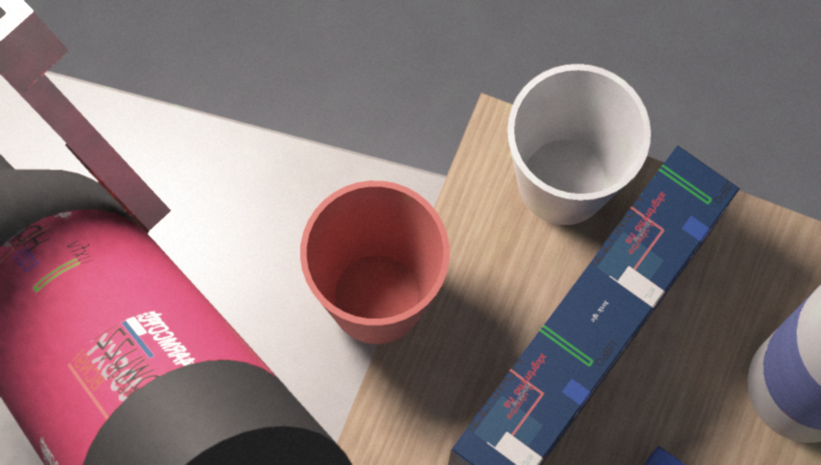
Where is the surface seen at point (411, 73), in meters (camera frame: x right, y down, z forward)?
(0.001, -0.149, 1.654)

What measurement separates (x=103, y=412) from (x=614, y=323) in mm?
354

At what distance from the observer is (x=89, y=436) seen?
0.53m

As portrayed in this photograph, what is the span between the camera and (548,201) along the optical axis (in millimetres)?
873

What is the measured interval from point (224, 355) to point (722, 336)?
0.43 metres

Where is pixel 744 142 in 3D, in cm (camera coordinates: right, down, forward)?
(31.0, -8.3, 163.9)

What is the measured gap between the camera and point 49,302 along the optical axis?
580 mm

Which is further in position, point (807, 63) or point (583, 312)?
point (807, 63)

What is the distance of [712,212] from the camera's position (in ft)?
2.78

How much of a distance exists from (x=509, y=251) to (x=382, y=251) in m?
0.07

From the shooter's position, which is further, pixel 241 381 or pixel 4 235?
pixel 4 235

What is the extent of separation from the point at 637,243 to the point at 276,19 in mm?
881

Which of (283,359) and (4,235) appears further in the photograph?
(283,359)

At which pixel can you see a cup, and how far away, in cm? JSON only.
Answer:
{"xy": [576, 140], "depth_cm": 93.6}

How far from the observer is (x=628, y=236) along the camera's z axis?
33.24 inches

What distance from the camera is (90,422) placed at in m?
0.54

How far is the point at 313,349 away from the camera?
2.989 ft

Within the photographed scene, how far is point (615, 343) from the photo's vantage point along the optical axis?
2.724 feet
